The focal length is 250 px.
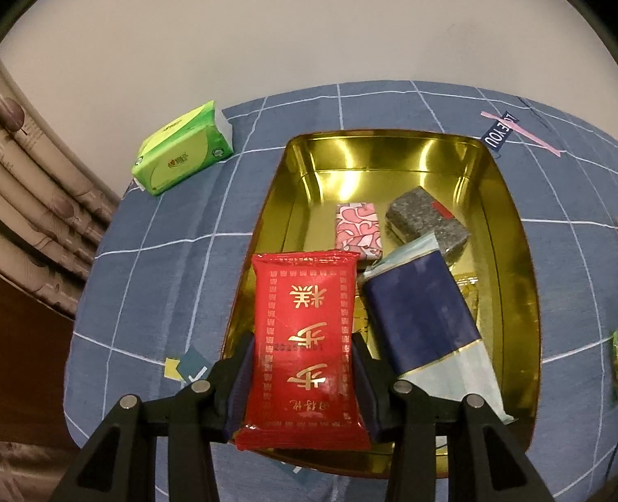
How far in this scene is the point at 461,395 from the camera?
0.307 ft

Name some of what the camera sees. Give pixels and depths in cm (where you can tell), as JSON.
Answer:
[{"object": "gold tin", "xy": [518, 251]}, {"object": "tissue pack", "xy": [182, 149], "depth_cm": 26.9}, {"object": "red packet", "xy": [304, 349], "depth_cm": 10.9}]

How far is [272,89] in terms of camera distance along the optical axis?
376 millimetres

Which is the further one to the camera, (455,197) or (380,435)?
(455,197)

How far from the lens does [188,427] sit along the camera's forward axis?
0.168 ft

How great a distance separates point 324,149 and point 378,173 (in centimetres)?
5.5

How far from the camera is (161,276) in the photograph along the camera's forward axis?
0.747ft

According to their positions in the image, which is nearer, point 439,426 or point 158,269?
point 439,426

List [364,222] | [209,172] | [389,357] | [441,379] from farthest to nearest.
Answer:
[209,172]
[364,222]
[389,357]
[441,379]

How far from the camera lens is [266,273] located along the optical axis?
0.130 meters

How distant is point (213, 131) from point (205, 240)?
14.0cm

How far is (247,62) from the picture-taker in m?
0.330

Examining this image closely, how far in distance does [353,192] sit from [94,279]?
36.3cm

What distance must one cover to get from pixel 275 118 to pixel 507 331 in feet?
1.213

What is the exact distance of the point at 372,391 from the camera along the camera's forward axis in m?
0.073

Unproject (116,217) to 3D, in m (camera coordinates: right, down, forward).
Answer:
(-0.315, -0.063, 0.324)

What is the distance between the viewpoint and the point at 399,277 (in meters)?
0.139

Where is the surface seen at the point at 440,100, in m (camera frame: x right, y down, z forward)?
(0.193, -0.225, 0.285)
